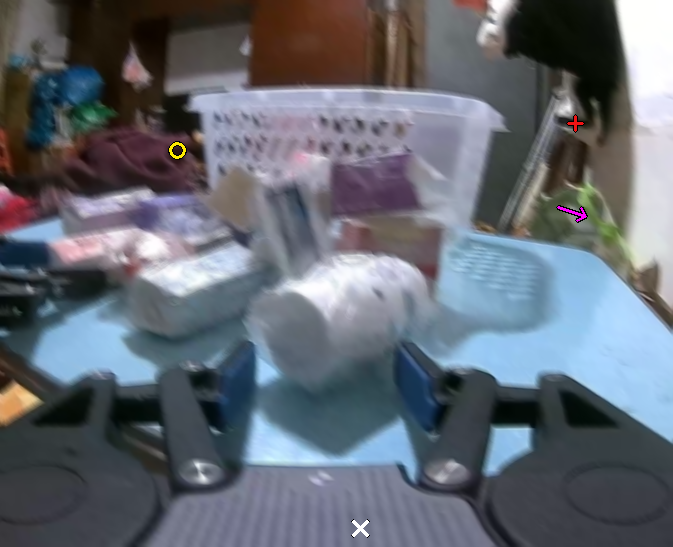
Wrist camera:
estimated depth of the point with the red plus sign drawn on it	1.190 m
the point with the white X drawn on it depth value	0.049 m
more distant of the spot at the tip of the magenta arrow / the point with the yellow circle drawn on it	the point with the yellow circle drawn on it
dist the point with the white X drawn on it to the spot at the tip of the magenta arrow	0.808 m
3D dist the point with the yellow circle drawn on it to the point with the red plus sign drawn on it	1.302 m
